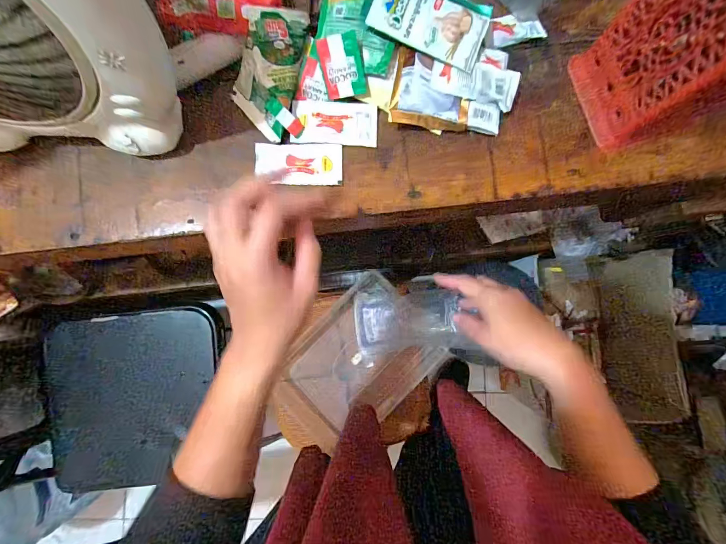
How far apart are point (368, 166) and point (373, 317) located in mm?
339

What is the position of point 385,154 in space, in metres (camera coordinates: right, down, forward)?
(0.021, -0.109, 0.318)

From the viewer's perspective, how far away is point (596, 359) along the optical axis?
1120 mm

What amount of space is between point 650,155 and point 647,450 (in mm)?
1061

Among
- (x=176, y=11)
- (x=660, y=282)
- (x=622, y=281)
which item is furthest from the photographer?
(x=622, y=281)

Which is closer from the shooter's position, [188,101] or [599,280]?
[188,101]

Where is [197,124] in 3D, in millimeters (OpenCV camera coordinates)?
(-151, -134, 313)

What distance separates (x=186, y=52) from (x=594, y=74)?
35.7cm

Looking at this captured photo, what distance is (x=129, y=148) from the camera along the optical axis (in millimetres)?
294

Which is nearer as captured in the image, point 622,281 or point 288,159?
point 288,159

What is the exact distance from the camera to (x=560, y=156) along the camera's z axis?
31.6cm

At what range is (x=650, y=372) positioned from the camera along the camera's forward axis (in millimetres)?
967

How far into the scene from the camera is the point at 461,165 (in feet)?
1.037

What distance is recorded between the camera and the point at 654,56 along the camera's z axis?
0.255 metres

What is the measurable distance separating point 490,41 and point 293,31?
0.591ft

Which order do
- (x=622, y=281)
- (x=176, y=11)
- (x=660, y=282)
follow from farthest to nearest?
(x=622, y=281) → (x=660, y=282) → (x=176, y=11)

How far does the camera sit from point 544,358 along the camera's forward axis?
0.284m

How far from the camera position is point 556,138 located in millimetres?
318

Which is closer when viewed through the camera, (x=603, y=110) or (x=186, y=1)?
(x=186, y=1)

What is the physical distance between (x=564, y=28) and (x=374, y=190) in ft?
0.806

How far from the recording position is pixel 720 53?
0.696ft

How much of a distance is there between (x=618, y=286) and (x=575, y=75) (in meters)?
0.929

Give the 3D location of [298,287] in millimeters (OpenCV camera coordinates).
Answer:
(-46, 11, 247)
